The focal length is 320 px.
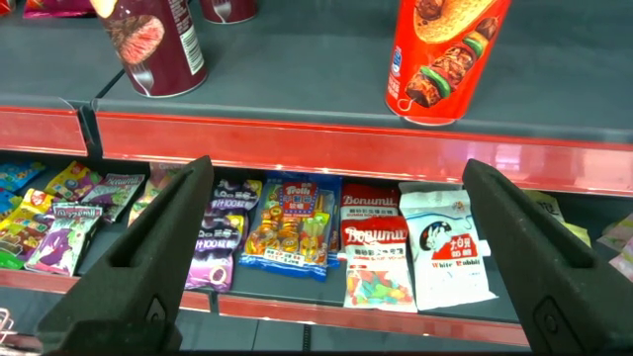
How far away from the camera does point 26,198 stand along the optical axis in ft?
2.281

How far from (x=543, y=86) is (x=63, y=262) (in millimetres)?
825

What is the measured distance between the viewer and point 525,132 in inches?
9.51

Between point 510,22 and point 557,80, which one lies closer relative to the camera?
point 557,80

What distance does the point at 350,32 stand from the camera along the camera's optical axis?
1.158 ft

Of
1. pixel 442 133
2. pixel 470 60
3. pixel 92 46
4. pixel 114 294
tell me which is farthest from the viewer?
pixel 92 46

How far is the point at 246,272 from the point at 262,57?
0.400 metres

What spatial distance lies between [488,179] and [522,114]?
179mm

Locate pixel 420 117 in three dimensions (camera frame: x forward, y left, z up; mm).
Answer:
(241, -78, 50)

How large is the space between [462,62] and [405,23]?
4.5 cm

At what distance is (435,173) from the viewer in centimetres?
25.1

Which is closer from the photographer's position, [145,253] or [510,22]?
[145,253]

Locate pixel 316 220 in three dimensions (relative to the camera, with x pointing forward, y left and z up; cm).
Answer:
(62.5, -0.3, -6.8)

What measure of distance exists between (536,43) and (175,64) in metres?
0.350

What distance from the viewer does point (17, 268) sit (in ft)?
2.148

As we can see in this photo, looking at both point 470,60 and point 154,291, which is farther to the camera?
point 470,60

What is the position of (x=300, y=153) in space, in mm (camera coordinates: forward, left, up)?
(257, 12, 24)

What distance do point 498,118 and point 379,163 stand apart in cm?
9.7

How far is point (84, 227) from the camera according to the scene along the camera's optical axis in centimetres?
65.1

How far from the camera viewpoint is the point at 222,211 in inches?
26.23

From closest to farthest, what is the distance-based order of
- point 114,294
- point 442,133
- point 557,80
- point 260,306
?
point 114,294
point 442,133
point 557,80
point 260,306

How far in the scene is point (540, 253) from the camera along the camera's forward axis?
0.279ft

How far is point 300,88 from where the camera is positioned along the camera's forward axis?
0.918 feet
